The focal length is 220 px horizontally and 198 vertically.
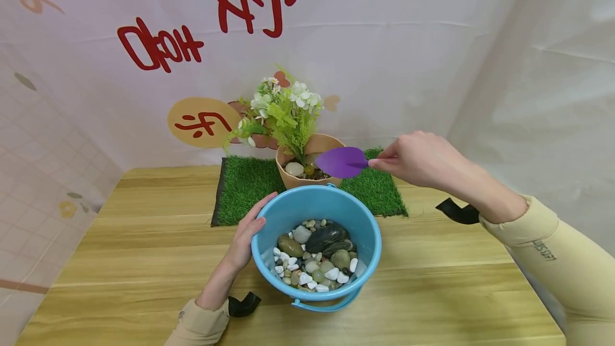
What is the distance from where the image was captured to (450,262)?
1.690ft

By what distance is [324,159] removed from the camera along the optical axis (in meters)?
0.453

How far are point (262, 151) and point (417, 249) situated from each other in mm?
516

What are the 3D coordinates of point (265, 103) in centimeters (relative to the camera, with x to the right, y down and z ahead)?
(-8.2, -15.2, 44.4)

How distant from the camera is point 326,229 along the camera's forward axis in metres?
0.472

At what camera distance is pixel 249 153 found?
2.288ft

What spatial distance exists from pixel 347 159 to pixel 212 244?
1.266ft

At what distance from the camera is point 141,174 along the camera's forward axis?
67.0 cm

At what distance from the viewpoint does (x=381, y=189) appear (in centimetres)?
63.4

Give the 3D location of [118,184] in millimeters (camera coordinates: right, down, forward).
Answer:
(-538, 37, 641)

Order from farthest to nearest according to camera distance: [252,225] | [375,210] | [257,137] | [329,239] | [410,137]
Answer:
[257,137] > [375,210] > [329,239] > [252,225] > [410,137]

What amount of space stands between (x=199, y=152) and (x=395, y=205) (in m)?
0.583

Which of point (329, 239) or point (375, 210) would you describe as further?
point (375, 210)

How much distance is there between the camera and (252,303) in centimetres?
38.7

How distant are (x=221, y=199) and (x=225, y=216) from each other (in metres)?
0.058

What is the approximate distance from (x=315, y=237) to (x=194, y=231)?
303 mm

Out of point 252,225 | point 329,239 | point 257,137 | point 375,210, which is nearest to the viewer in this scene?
point 252,225

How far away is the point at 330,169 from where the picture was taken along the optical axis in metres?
0.442

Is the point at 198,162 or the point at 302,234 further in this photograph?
the point at 198,162

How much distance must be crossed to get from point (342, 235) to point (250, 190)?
0.966 ft

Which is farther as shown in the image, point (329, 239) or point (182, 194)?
point (182, 194)

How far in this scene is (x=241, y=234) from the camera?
358mm

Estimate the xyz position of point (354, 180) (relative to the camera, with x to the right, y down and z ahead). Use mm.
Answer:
(140, 28, 655)
